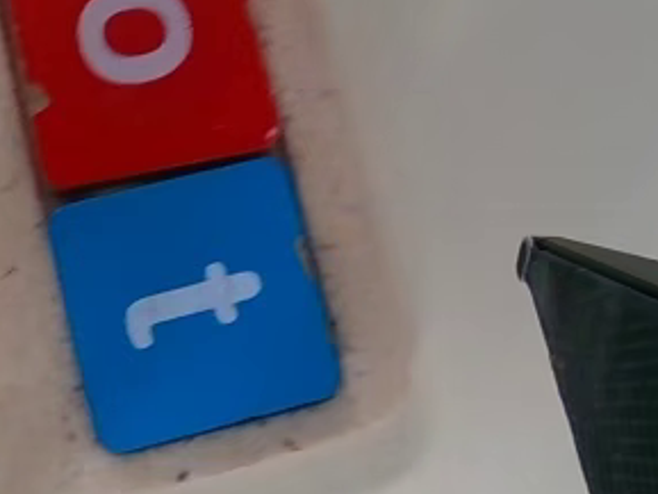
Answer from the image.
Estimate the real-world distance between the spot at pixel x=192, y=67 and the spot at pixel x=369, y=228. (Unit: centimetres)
about 3.6 centimetres
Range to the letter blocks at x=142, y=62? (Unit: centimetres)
about 11.4 centimetres
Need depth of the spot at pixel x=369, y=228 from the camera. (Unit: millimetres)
about 133 millimetres
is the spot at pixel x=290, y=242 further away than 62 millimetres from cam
yes
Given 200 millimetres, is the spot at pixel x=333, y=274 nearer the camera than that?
yes
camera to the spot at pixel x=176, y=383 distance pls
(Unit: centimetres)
about 11.1 centimetres
